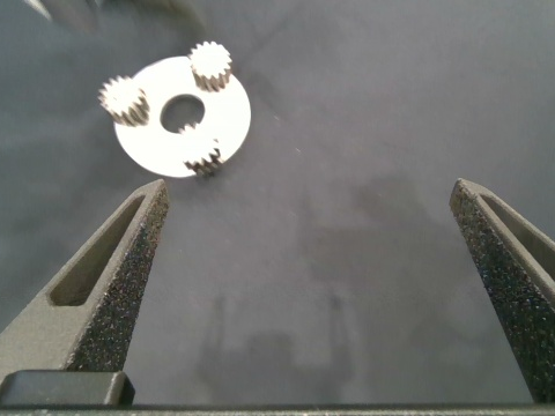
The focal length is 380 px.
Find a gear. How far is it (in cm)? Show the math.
Position in the image: (124, 103)
Opposite edges: (124, 78), (124, 124)
Size in the image = 124 - 78 = 46 px
Actual size ~ 4.7 cm
Depth = focal length * actual size / size in the image = 380 * 4.7 / 46 = 38.8 cm
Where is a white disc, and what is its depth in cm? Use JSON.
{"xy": [155, 146], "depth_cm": 38.5}
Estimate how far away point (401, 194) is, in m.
0.374
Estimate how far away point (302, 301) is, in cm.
34.3
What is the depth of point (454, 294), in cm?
34.5
